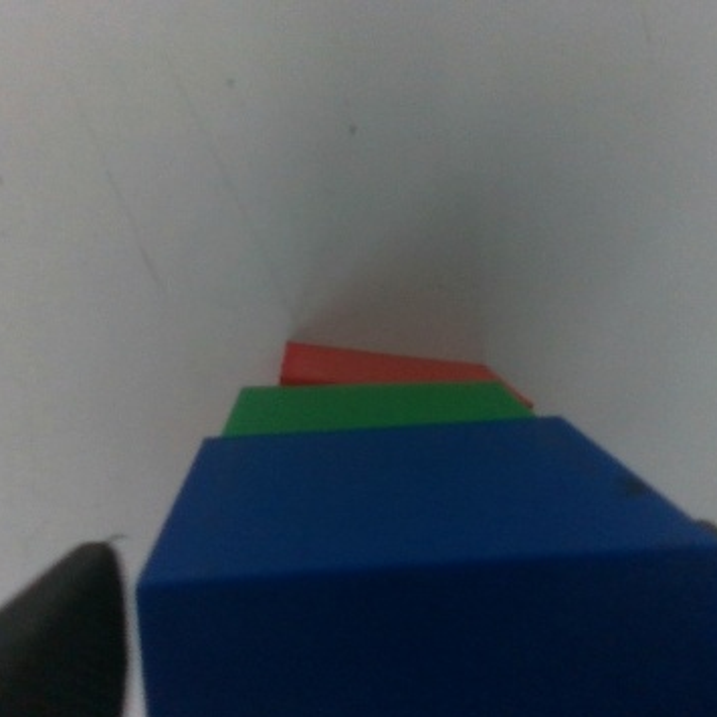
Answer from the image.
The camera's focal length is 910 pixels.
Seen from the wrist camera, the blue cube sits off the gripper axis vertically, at 0.7 in up.
